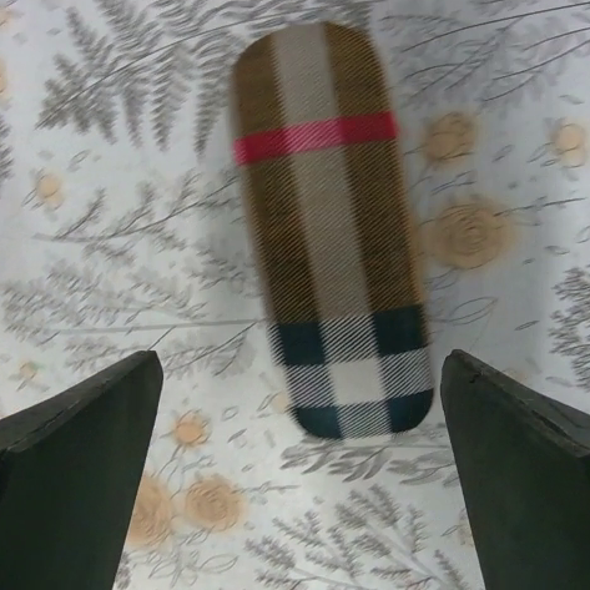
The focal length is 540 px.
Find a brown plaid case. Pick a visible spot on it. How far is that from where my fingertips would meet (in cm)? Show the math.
Where the fingertips would meet: at (298, 363), depth ≈ 14.9 cm
Brown plaid case: at (316, 147), depth ≈ 18.8 cm
Ahead = object depth - fingertip depth = 18.8 - 14.9 = 3.9 cm
Right of the fingertips ≈ 0.6 cm
Down from the fingertips ≈ -7.0 cm
Total distance = sqrt(ahead^2 + right^2 + down^2) = sqrt(3.9^2 + 0.6^2 + (-7.0)^2) = 8.0 cm
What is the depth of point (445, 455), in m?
0.233
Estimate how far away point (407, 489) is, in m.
0.239
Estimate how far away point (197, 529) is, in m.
0.264
